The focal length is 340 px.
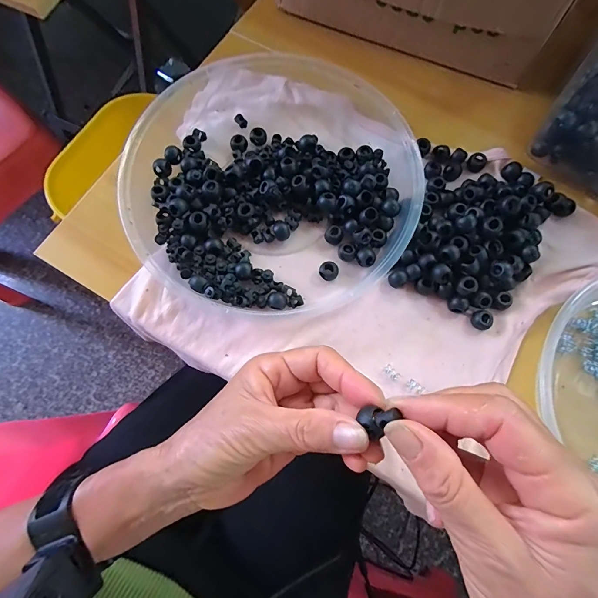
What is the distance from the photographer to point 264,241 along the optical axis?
11.52 inches

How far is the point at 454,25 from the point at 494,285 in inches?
9.46

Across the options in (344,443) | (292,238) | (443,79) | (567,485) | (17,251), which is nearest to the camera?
(567,485)

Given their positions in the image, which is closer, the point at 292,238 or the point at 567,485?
the point at 567,485

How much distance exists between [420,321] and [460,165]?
149 mm

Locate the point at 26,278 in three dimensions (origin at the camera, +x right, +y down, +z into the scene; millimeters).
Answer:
(-662, -50, 832)

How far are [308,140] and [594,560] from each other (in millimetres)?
310

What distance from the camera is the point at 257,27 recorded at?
37.5cm

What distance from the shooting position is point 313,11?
35.6cm

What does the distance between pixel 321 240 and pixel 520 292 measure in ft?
0.553

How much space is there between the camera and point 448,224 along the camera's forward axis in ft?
0.894

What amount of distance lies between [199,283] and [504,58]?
350 mm

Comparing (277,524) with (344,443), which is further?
(277,524)

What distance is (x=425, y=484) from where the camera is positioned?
142 millimetres

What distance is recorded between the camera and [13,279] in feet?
2.712

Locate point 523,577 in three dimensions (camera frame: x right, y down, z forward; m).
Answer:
(0.082, 0.102, 0.125)

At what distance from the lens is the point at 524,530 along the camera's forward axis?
0.438 ft

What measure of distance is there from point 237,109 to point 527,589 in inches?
14.94

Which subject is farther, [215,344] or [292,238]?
[292,238]

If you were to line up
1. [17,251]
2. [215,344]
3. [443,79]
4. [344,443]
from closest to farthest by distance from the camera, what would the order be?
[344,443], [215,344], [443,79], [17,251]

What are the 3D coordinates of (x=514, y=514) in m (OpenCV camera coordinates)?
(0.087, 0.087, 0.138)

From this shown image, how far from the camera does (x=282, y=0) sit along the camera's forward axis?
363mm

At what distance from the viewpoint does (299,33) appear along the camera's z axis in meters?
0.377
